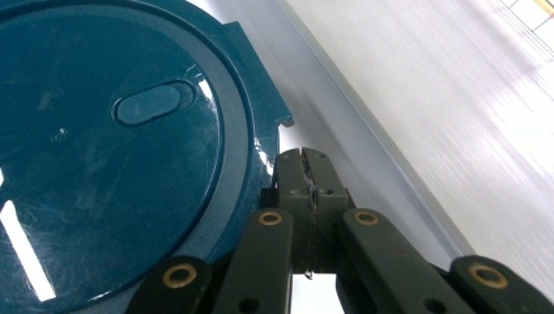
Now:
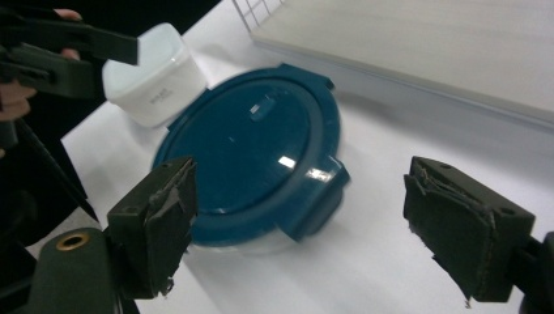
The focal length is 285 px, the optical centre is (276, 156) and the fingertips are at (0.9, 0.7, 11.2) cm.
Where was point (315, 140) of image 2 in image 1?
[209, 226]
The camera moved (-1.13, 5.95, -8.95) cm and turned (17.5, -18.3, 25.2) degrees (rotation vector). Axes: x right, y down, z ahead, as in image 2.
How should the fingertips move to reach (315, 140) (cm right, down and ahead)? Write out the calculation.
Same point in image 1: (209, 226)
Lens distortion: small
With the camera's turn undone = (209, 226) rotated by (-17.5, 18.3, -25.2) degrees = (358, 331)
Parallax in y = 331 - 140 = 191 px
Pixels from centre = 331 - 156 = 175 px
Depth = (focal length * move down - pixels from centre * move ahead) / parallax = (285 * 5.95 - 175 * (-8.95)) / 191 = (1695.75 - (-1566.25)) / 191 = 3262 / 191 = 17.1 cm
Right of the camera = (x - centre x) * depth / focal length = (315 - 276) * 17.1 / 285 = 2.3 cm
Down from the camera = (y - centre y) * depth / focal length = (140 - 156) * 17.1 / 285 = -1.0 cm
From the fingertips = (right, down, depth) - fingertips = (2.3, -1.0, 17.1) - (0.9, 0.7, 11.2) = (1.4, -1.7, 5.9) cm
Between the fingers? no
